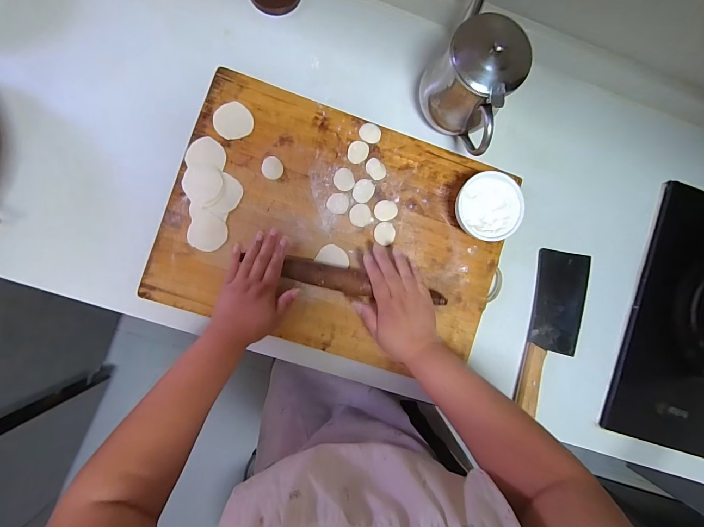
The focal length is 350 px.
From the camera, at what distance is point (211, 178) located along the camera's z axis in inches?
19.65

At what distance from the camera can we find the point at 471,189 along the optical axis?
1.636 ft

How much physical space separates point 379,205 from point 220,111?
26.9cm

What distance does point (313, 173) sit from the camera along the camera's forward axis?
1.704 feet

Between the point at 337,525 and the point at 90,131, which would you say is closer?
the point at 337,525

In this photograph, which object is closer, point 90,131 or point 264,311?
point 264,311

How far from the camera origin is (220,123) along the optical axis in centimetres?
50.4

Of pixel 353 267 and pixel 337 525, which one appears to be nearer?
pixel 337 525

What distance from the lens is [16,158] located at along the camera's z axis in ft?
1.655

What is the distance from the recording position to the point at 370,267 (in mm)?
480

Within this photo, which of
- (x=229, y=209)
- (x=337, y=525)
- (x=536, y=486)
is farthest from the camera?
(x=229, y=209)

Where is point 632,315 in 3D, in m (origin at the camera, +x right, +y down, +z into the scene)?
(0.481, 0.090, 0.593)

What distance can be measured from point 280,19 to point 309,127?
7.17 inches

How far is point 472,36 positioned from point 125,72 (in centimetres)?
49.8

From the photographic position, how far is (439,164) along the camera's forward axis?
54.2 centimetres

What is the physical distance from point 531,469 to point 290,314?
1.129 ft

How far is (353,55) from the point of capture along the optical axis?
55.8cm

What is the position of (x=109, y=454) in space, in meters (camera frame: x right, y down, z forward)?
(-0.227, 0.179, 0.324)

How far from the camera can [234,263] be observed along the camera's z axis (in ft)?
1.557

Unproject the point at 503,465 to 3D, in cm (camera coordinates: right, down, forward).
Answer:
(16.0, 21.4, 36.6)

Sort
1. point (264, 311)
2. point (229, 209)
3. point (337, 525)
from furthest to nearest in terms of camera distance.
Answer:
point (229, 209) → point (264, 311) → point (337, 525)

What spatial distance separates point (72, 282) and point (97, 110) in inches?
10.32

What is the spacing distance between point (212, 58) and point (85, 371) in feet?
3.367
